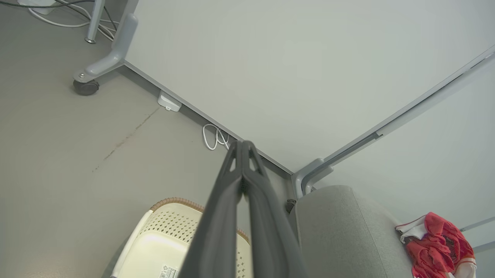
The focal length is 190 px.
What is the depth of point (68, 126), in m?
0.50
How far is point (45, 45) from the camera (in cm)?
59.9
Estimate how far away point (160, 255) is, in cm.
44.5
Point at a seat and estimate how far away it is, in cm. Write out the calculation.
Pixel: (340, 231)
Edges: (297, 231), (398, 231)
Apparent size = 398 − 297 = 101 px
True size ≈ 30.6 cm
Distance from the camera = focal length × true size / apparent size = 190 × 30.6 / 101 = 57.6 cm
